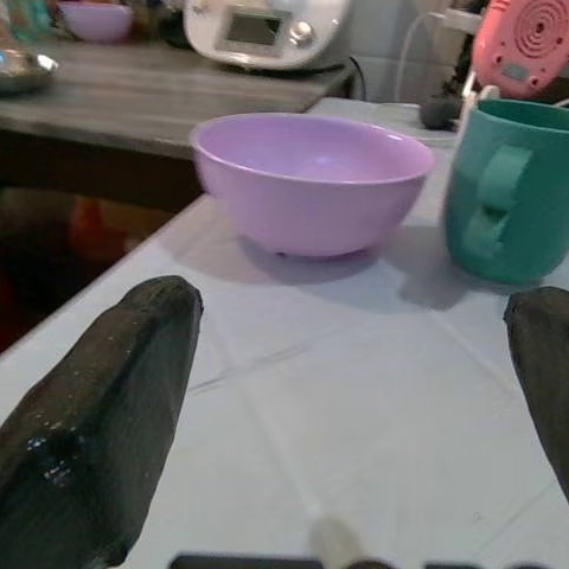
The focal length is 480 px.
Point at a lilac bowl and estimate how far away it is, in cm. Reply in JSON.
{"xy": [269, 154], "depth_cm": 34.3}
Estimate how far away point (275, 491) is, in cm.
16.1
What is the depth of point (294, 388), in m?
0.20
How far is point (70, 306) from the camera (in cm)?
24.4
